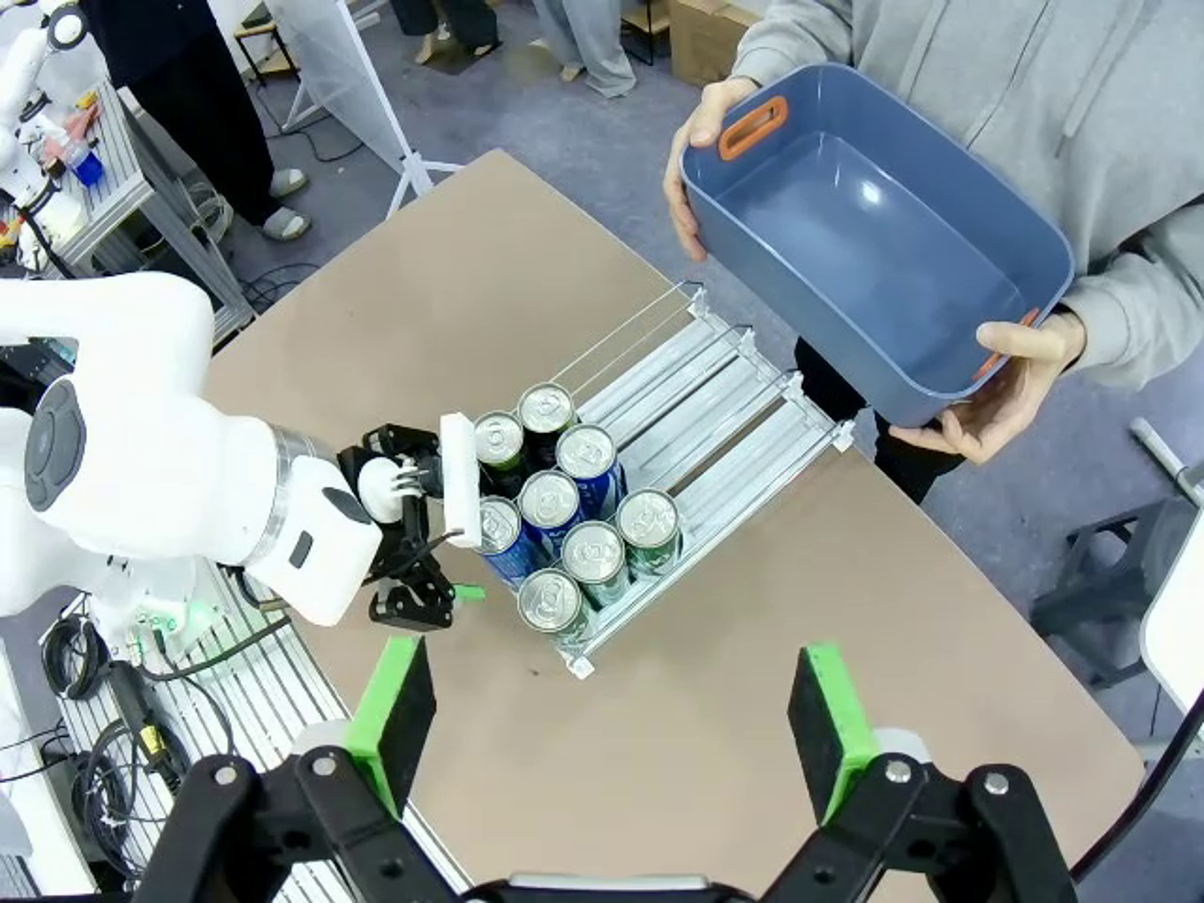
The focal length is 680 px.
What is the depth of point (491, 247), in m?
0.856
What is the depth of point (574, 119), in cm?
213.4
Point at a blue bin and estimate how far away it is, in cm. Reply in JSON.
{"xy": [885, 243], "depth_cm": 54.0}
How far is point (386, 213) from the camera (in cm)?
207.2
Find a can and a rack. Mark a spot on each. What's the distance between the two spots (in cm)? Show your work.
Can: pixel (587, 456), depth ≈ 57.6 cm
Rack: pixel (712, 427), depth ≈ 72.0 cm
Difference across the image ≈ 13.4 cm
Depth difference = 72.0 - 57.6 = 14.4 cm
Distance = √(difference across the image² + depth difference²) = √(13.4² + 14.4²) = 19.7 cm
